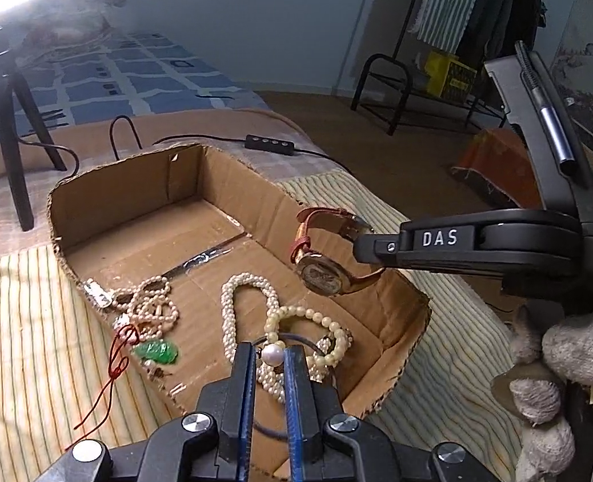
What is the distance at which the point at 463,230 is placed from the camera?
0.413 ft

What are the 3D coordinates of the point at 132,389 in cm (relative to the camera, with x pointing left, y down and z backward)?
(10.4, 9.5, -19.4)

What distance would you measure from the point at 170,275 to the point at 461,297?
0.987ft

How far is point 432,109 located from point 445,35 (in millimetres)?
792

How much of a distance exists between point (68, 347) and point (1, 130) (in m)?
0.223

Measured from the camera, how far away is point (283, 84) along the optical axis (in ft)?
6.260

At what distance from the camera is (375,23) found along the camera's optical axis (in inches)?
74.52

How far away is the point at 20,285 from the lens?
0.219 metres

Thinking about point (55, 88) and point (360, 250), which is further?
point (55, 88)

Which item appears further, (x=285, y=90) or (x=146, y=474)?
(x=285, y=90)

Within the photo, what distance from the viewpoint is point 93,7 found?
72.2cm

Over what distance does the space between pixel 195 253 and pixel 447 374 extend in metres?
0.248

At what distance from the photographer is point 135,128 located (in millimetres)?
462

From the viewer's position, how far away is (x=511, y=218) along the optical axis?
4.23 inches

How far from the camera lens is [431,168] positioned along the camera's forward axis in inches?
62.98

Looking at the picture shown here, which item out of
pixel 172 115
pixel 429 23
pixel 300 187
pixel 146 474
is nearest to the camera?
pixel 146 474

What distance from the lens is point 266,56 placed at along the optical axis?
173.4 cm

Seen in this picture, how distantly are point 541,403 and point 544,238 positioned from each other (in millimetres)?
73

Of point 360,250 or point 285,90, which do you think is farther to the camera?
point 285,90

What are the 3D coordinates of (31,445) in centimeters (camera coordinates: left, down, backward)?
(15.8, 12.2, -14.0)

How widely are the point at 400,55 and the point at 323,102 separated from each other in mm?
650

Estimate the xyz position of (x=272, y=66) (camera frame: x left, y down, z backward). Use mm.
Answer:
(118, -977, -1793)

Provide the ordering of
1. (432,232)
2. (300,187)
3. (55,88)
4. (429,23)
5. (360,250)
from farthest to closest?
(429,23), (55,88), (300,187), (360,250), (432,232)
